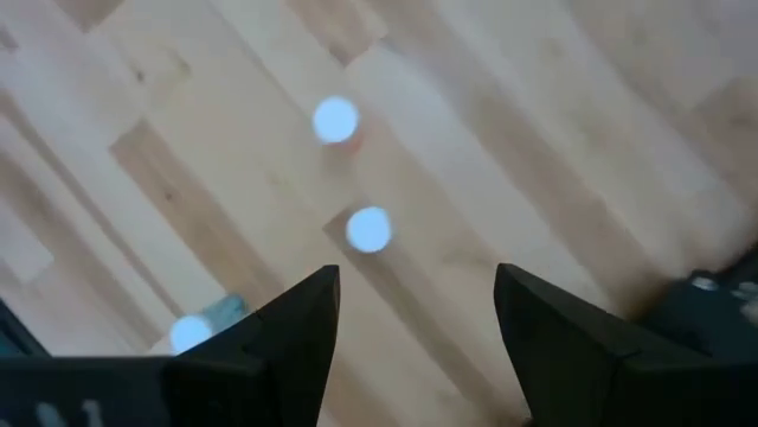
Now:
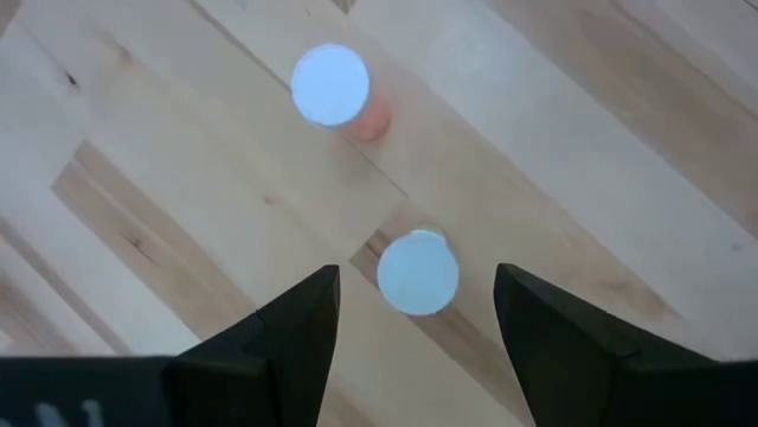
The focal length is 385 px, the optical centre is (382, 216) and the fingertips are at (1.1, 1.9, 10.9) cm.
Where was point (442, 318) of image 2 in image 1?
[374, 262]
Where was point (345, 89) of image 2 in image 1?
[343, 126]
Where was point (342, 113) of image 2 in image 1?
[340, 138]
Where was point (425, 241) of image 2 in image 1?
[374, 210]
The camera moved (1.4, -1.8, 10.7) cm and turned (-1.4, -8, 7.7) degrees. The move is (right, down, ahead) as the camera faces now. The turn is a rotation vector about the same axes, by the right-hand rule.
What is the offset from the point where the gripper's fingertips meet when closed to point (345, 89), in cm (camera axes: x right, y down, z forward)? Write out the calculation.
Same point in image 1: (343, 126)
Lens distortion: small
With the camera's turn undone = (343, 126) rotated by (1.4, 8, -7.7) degrees = (384, 119)
Parallax in x = 384 - 345 = 39 px
Pixels from centre = 384 - 382 = 2 px
Depth = (focal length × move right - pixels from centre × move ahead) / parallax = (385 × 1.4 - 2 × 10.7) / 39 = (539 - 21.4) / 39 = 517.6 / 39 = 13.3 cm
Right of the camera = (x - centre x) × depth / focal length = (345 - 382) × 13.3 / 385 = -1.3 cm
Down from the camera = (y - centre y) × depth / focal length = (89 - 216) × 13.3 / 385 = -4.4 cm
From the fingertips = (right, down, depth) - fingertips = (-1.3, -4.4, 13.3) - (1.1, 1.9, 10.9) = (-2.4, -6.3, 2.4) cm
If I closed now, would that point be between the fingertips? no
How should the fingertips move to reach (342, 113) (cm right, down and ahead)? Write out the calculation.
Same point in image 1: (340, 138)
Lens distortion: small
With the camera's turn undone = (340, 138) rotated by (1.4, 8, -7.7) degrees = (383, 132)
Parallax in x = 383 - 342 = 41 px
Pixels from centre = 383 - 382 = 1 px
Depth = (focal length × move right - pixels from centre × move ahead) / parallax = (385 × 1.4 - 1 × 10.7) / 41 = (539 - 10.7) / 41 = 528.3 / 41 = 12.9 cm
Right of the camera = (x - centre x) × depth / focal length = (342 - 382) × 12.9 / 385 = -1.3 cm
Down from the camera = (y - centre y) × depth / focal length = (113 - 216) × 12.9 / 385 = -3.5 cm
From the fingertips = (right, down, depth) - fingertips = (-1.3, -3.5, 12.9) - (1.1, 1.9, 10.9) = (-2.4, -5.4, 2.0) cm
If I closed now, would that point be between the fingertips? no
